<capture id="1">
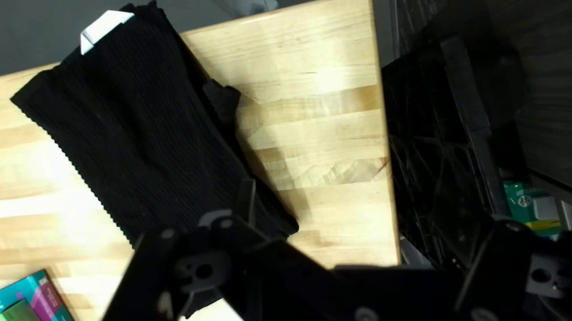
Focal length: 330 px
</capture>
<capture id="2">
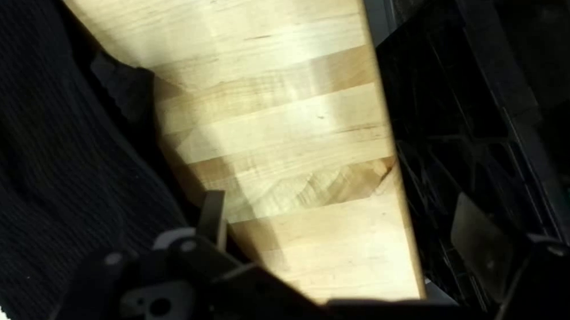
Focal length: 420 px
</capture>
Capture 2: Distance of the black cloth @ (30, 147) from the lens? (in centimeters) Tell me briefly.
The black cloth @ (30, 147) sits about 32.4 cm away.

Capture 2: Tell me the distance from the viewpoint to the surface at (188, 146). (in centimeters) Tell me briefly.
The surface at (188, 146) sits about 32.2 cm away.

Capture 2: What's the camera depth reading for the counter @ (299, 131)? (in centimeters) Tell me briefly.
Approximately 30.5 cm.

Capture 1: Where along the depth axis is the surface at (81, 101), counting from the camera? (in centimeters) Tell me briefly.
It's 39.8 cm away.

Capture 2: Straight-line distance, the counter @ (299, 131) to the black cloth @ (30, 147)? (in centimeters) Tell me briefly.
About 21.2 cm.

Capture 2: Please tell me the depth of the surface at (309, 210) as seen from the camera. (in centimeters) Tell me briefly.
Somewhere near 31.1 cm.

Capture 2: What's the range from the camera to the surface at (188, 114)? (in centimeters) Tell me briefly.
Around 31.9 cm.

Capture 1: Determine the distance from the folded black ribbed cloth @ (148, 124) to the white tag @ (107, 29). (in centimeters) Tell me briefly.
~12.4 cm

